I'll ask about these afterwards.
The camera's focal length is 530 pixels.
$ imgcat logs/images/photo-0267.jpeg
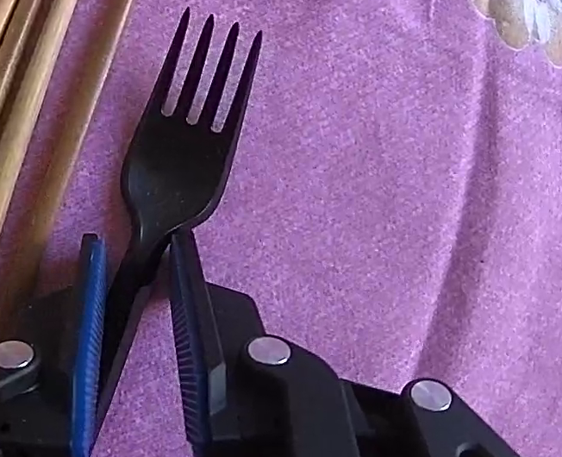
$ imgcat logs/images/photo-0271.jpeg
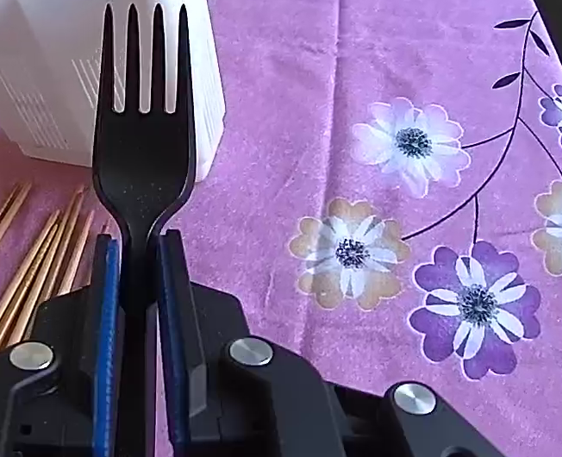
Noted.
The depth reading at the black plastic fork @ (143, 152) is 0.128 m.
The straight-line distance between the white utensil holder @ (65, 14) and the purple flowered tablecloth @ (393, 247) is 0.197 m.
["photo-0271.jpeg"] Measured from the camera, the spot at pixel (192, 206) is 0.296 m away.
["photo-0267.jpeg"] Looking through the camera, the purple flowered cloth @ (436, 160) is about 0.145 m away.
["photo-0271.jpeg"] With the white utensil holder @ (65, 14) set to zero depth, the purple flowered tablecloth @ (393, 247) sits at 0.076 m.
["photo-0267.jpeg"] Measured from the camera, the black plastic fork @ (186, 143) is 0.130 m away.
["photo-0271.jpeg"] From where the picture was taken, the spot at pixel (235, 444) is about 0.075 m away.
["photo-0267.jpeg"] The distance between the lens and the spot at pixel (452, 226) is 0.146 m.
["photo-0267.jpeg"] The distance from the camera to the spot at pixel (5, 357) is 0.074 m.
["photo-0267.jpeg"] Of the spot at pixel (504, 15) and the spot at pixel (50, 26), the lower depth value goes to the spot at pixel (50, 26).
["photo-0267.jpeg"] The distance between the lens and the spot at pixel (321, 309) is 0.137 m.
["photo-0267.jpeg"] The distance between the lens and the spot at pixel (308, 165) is 0.138 m.
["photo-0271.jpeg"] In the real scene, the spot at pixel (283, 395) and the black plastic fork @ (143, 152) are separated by 0.076 m, point to point.
